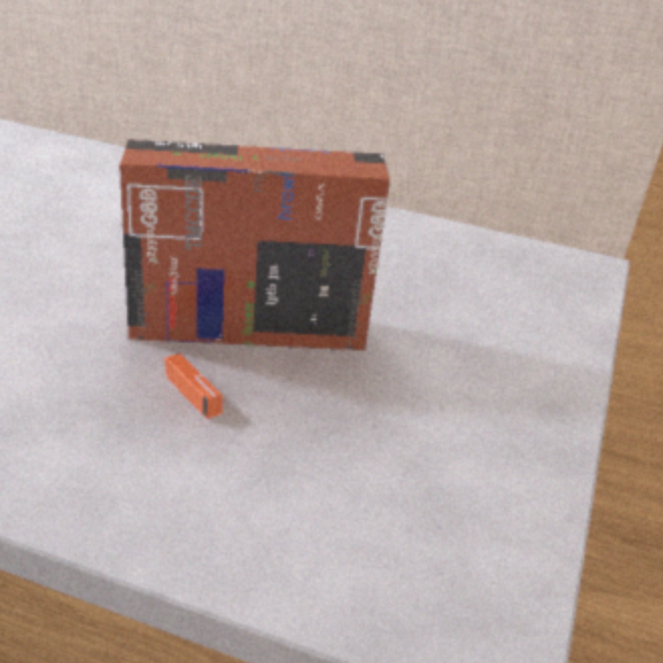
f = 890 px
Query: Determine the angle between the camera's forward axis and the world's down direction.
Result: 57°.
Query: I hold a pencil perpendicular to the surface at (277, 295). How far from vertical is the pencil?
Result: 90°.
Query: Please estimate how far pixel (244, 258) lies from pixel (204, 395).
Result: 11 centimetres.
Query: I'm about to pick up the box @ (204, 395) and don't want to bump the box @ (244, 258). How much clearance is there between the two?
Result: 4 centimetres.
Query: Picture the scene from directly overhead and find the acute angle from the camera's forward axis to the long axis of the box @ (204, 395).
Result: 42°.
